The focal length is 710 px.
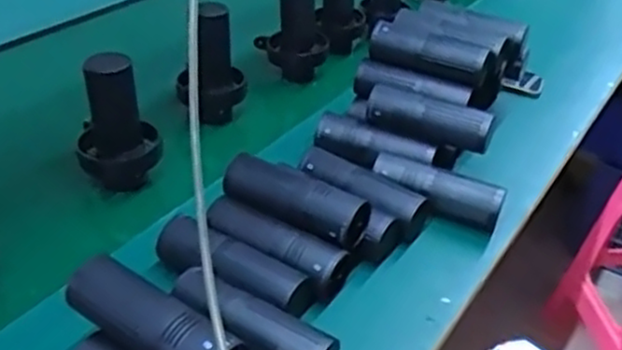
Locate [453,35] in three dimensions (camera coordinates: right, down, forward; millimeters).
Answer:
(206, -201, 1017)

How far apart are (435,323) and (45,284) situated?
42.9cm

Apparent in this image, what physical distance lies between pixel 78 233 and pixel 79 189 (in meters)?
0.059

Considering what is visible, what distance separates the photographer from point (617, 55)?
54.03 inches

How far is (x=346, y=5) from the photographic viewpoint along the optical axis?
1.246 meters

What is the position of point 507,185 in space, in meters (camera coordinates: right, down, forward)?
(0.272, 0.014, 0.973)

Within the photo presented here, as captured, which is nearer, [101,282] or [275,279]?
[101,282]

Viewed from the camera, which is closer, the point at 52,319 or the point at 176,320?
the point at 176,320

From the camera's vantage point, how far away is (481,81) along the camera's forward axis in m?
0.982

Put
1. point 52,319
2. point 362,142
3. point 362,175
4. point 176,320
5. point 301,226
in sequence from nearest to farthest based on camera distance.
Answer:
point 176,320 < point 52,319 < point 301,226 < point 362,175 < point 362,142

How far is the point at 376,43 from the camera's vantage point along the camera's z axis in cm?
99.9

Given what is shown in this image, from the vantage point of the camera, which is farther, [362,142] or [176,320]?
[362,142]

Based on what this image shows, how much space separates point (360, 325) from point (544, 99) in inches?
25.27

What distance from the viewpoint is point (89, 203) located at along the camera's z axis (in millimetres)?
881

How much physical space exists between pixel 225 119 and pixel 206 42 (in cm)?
12.7

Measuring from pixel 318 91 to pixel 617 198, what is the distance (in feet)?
2.632

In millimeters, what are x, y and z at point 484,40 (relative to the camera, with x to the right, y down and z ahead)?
(244, -189, 988)

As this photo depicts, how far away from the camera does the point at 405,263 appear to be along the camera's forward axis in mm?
813

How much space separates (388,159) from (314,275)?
0.237 meters

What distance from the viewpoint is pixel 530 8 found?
1.630 meters

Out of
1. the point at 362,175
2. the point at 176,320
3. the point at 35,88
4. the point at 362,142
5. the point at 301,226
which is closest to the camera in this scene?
the point at 176,320

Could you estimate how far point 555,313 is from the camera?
1757mm

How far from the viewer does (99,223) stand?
874 millimetres
